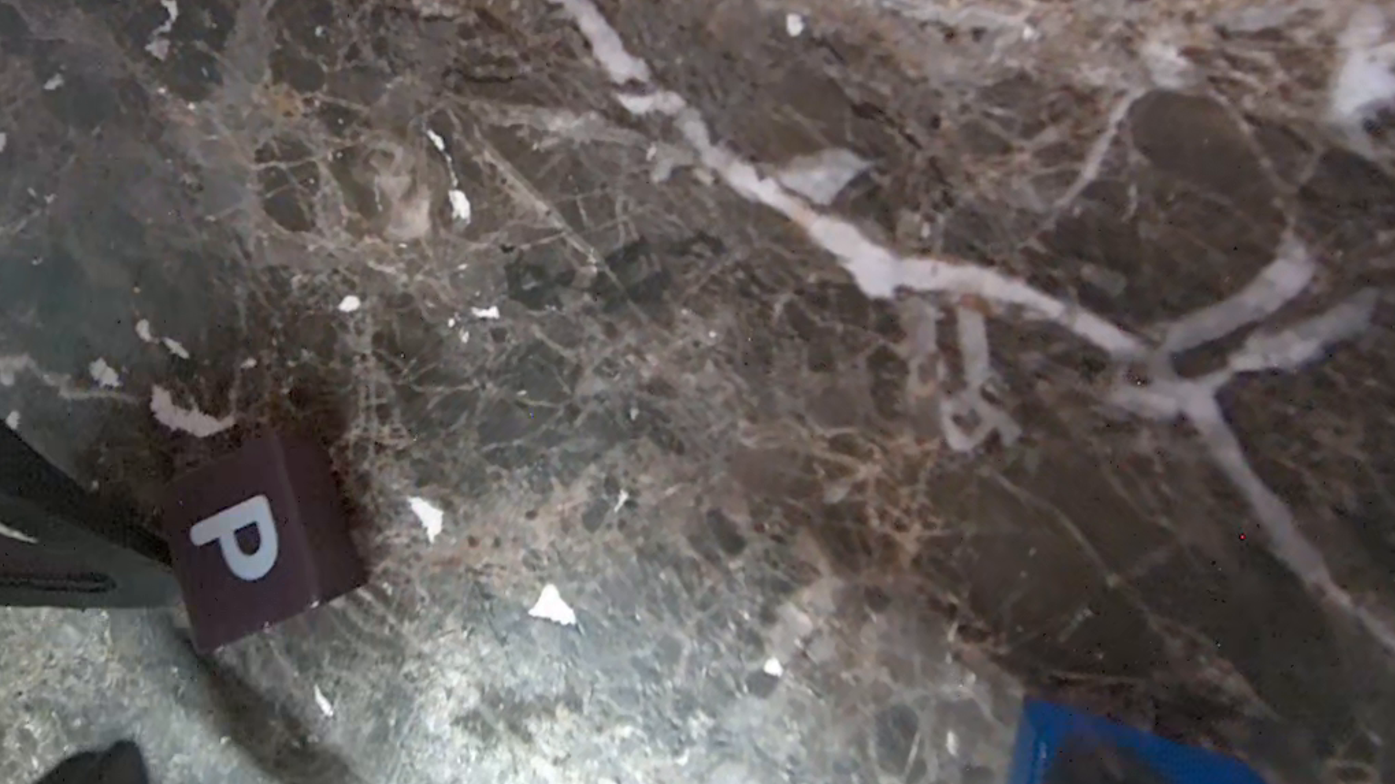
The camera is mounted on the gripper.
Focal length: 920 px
Measured across, the block located at [267, 558] comes to 3.5 cm.
